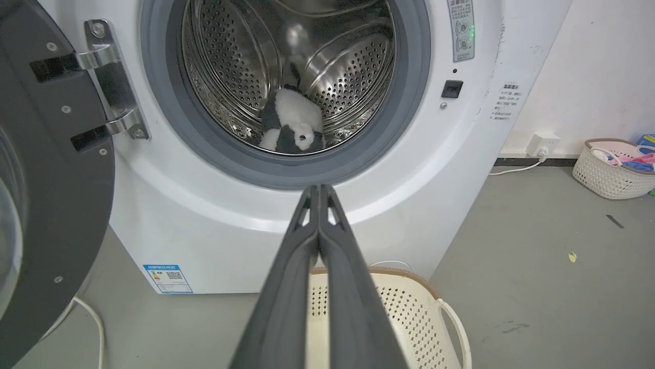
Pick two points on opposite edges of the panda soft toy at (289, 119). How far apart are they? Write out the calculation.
Actual size ≈ 14.1 cm
Edge pixels: (261, 119), (322, 119)
Size in pixels = 322 − 261 = 61 px
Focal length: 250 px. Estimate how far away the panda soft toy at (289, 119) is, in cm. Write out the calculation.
Depth = focal length × actual size / size in pixels = 250 × 14.1 / 61 = 57.8 cm
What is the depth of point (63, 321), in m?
0.501
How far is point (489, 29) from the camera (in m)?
0.267
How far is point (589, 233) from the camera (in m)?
0.765
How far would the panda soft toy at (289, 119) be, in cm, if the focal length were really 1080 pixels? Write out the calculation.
Depth = focal length × actual size / size in pixels = 1080 × 14.1 / 61 = 249.6 cm
